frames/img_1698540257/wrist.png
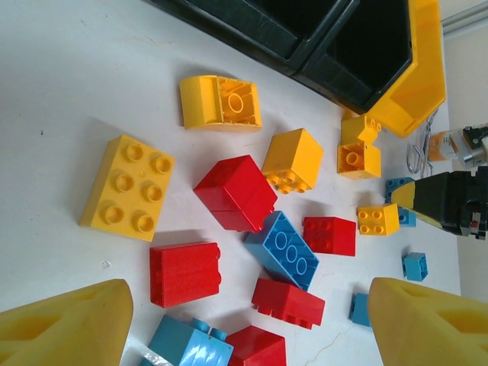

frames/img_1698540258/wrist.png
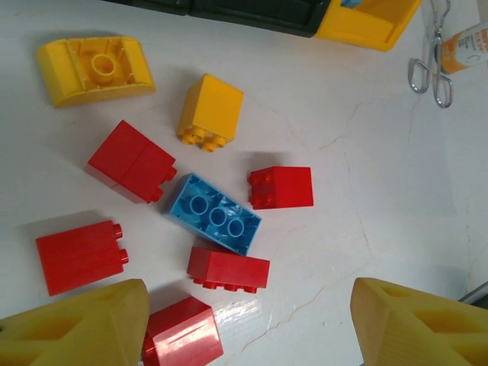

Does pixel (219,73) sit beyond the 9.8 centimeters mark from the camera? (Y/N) Y
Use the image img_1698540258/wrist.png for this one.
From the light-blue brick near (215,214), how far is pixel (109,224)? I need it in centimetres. 6.9 centimeters
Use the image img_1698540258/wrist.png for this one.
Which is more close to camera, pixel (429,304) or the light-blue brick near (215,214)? Pixel (429,304)
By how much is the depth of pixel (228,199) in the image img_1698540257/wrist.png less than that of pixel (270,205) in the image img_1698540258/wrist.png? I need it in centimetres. 4.4 centimeters
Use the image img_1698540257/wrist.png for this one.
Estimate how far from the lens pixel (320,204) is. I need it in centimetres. 29.8 centimeters
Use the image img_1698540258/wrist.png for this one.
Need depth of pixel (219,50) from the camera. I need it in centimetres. 24.6 centimeters
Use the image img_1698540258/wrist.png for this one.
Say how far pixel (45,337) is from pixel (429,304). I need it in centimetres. 8.9 centimeters
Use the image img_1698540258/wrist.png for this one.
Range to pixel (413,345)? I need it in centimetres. 6.1 centimeters
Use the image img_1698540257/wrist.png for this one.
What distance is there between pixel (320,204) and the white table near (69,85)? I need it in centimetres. 23.2 centimeters
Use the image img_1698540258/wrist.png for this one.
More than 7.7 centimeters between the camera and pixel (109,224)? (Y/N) Y
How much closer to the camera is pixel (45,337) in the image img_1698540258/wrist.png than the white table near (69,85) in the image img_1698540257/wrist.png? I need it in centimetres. 8.6 centimeters
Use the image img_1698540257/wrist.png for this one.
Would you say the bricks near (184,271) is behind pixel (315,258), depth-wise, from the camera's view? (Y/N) N
